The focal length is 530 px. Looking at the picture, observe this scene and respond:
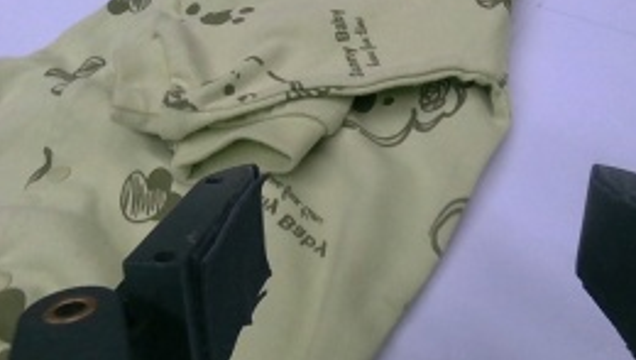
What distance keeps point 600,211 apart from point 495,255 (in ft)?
0.327

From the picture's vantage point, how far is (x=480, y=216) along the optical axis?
0.640ft

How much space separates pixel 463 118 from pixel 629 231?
135mm

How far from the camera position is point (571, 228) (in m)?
0.184

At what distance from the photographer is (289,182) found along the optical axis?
21.4cm

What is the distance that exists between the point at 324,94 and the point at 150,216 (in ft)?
0.279

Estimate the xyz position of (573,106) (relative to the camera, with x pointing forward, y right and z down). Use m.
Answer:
(0.217, 0.110, -0.032)

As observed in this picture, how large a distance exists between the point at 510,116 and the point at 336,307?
10.6cm

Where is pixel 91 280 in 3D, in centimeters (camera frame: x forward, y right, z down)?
(19.4, -7.8, 3.5)

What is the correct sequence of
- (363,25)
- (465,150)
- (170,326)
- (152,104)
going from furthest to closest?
(363,25)
(152,104)
(465,150)
(170,326)

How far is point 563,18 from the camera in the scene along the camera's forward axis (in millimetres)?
251

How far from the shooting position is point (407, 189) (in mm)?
202

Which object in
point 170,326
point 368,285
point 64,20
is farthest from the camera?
point 64,20

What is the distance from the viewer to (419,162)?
8.27 inches

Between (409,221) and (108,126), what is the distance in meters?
0.140

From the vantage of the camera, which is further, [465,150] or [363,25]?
[363,25]

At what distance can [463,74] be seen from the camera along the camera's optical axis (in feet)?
0.699

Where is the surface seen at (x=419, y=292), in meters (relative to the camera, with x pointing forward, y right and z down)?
(0.182, 0.036, 0.039)

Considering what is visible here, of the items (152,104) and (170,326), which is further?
(152,104)

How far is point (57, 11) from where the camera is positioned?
0.335 metres

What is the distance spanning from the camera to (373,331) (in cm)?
16.9

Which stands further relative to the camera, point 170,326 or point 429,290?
point 429,290
